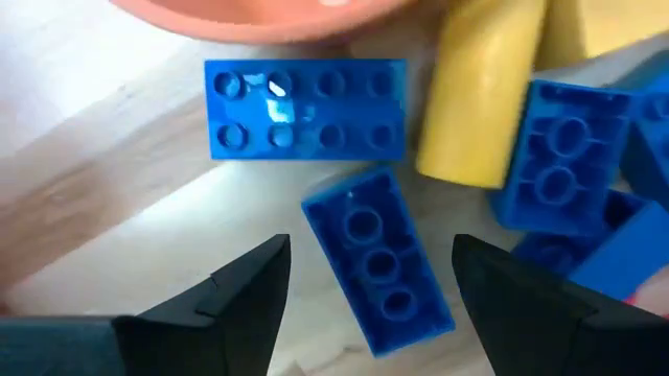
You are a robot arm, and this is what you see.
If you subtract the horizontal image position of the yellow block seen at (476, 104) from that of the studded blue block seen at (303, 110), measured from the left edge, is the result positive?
No
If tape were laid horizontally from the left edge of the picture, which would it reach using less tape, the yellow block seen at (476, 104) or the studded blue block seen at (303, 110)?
The studded blue block
